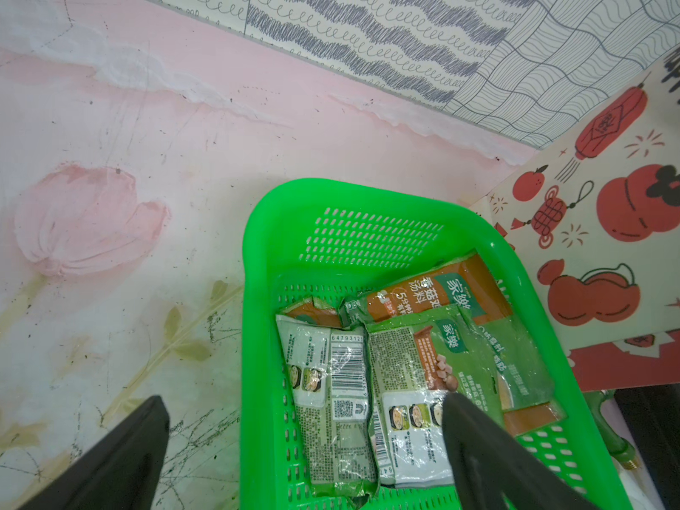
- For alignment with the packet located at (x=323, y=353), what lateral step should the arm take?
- Right 1.5 cm.
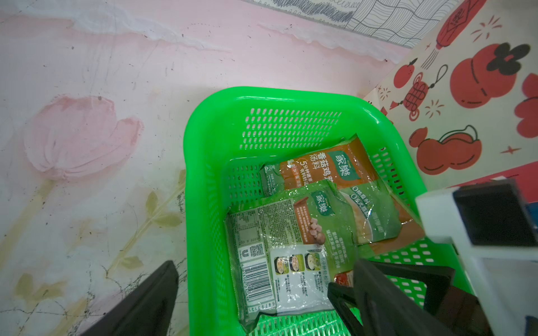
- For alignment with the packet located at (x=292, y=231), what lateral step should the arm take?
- Right 3.1 cm.
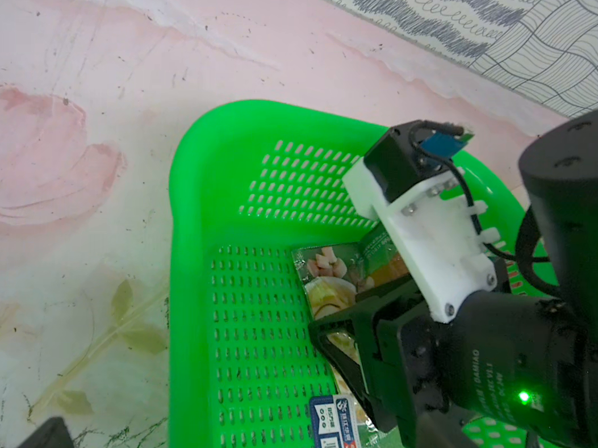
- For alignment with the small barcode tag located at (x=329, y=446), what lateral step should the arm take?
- Right 5.5 cm.
